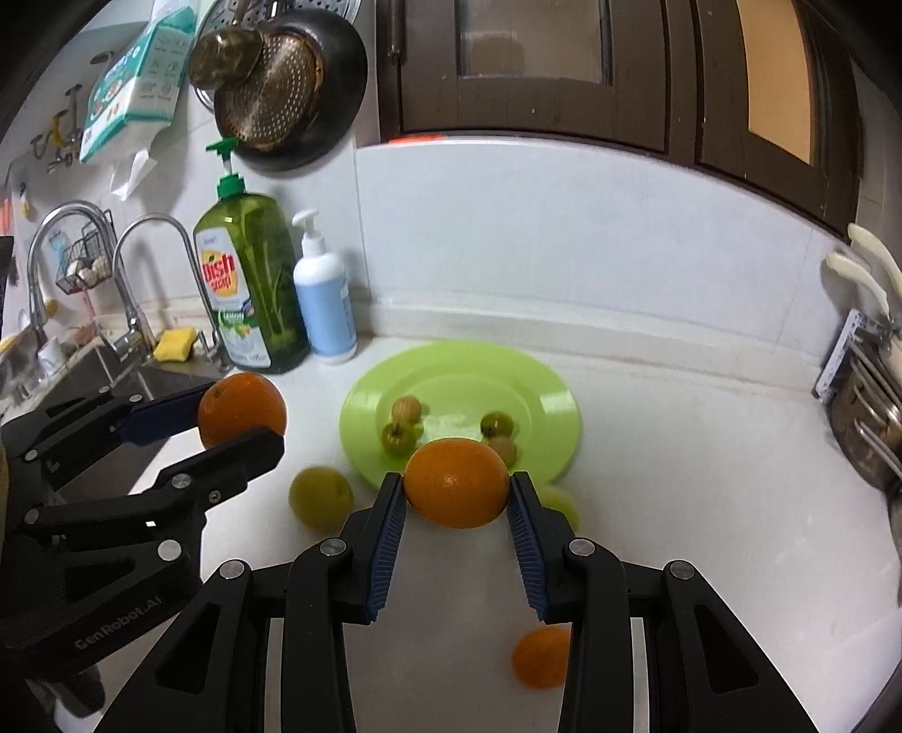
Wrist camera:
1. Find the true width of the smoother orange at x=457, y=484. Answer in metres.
approximately 0.035 metres
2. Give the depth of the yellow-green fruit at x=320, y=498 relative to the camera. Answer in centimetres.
approximately 21.7 centimetres
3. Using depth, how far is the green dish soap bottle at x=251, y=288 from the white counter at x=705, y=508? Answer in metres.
approximately 0.499 metres
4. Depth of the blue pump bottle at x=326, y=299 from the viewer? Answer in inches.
approximately 13.8 inches
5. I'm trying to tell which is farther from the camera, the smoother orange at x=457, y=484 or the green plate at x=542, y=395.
the green plate
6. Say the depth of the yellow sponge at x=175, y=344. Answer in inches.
approximately 18.1 inches
